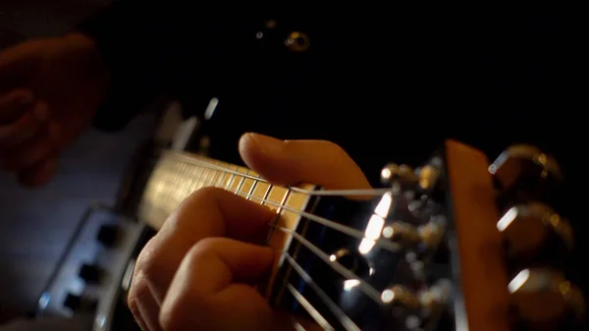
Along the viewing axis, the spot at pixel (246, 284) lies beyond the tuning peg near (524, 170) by 8 cm.
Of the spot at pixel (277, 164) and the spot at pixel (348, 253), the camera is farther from the spot at pixel (277, 164).
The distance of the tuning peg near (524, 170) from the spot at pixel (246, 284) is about 12 cm.
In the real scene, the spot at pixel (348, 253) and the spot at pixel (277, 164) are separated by 6 cm, point to point.
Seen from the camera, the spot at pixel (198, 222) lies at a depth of 30 cm.
